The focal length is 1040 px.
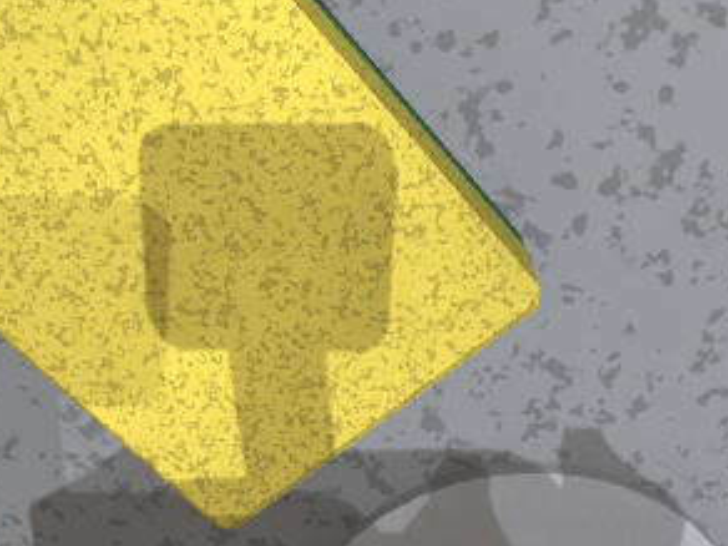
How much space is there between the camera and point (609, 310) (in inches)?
7.61

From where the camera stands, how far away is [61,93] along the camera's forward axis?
152 mm

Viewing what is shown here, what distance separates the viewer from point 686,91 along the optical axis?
7.00 inches

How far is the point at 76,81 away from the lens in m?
0.151

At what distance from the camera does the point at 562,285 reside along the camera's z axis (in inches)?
7.54

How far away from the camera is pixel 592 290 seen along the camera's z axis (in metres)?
0.192

